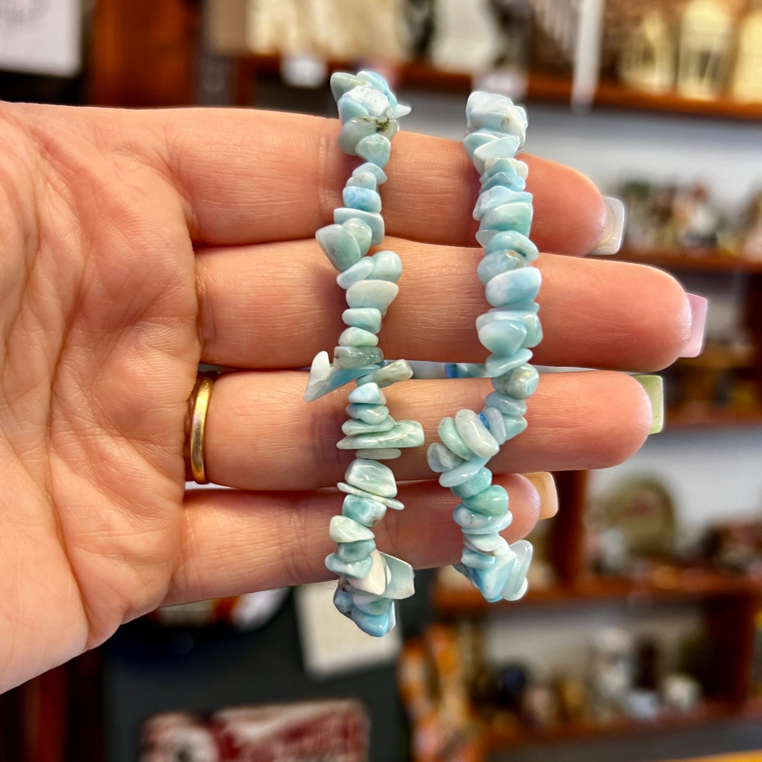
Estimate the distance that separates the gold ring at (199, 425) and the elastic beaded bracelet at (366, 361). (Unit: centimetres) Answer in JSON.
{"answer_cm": 3.0}
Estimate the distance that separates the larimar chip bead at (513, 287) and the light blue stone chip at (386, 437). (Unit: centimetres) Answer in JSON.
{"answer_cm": 2.8}
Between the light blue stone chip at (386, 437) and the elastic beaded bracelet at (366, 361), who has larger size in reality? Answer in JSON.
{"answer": "elastic beaded bracelet"}
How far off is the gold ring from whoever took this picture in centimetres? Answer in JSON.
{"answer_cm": 14.2}
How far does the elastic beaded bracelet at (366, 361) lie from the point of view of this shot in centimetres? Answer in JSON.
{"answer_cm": 13.1}
